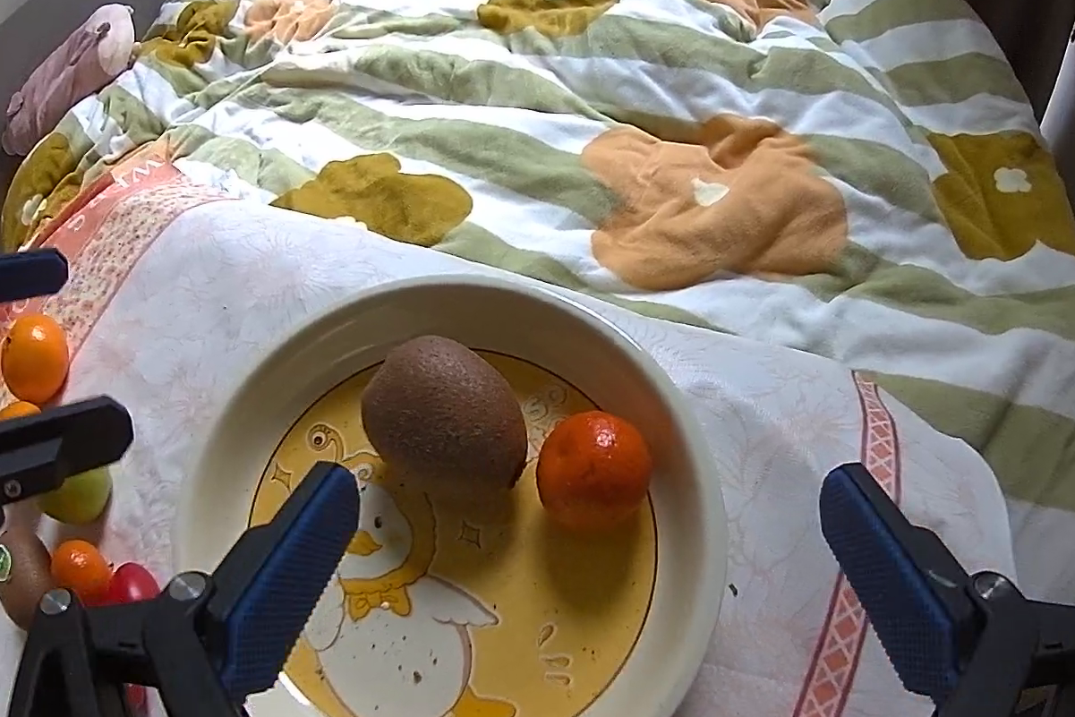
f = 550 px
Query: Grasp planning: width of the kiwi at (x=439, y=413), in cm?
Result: 5.9 cm
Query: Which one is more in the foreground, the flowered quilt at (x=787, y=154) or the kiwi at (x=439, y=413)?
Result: The kiwi
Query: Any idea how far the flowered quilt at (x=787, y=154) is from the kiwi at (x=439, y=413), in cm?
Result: 48.4 cm
